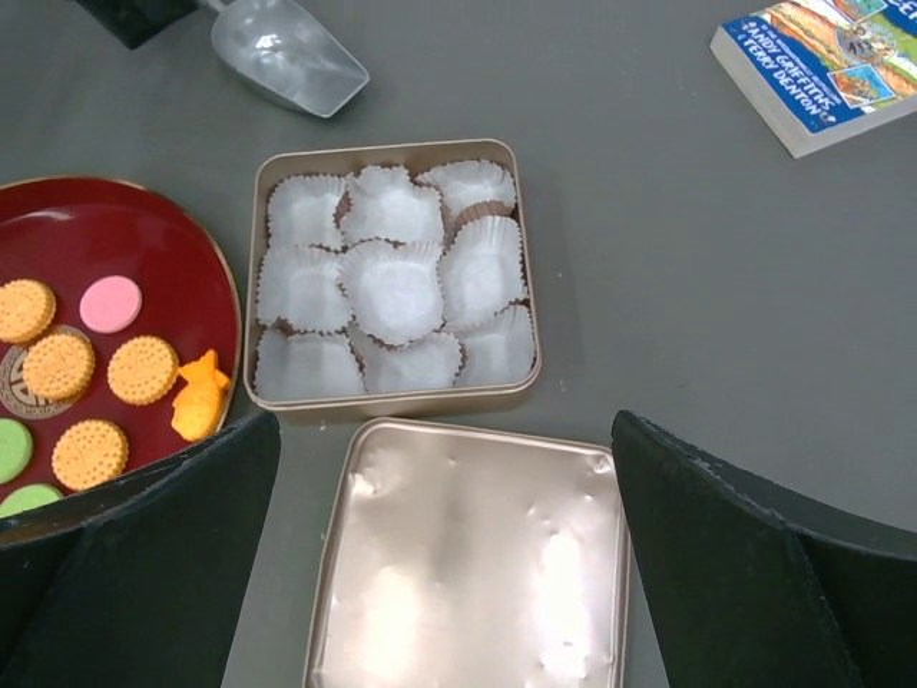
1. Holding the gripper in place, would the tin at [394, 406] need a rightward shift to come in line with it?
Yes
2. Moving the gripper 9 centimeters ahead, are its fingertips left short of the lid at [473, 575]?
No
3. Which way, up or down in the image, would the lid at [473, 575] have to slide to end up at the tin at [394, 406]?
Up
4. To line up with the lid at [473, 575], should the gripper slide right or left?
Right
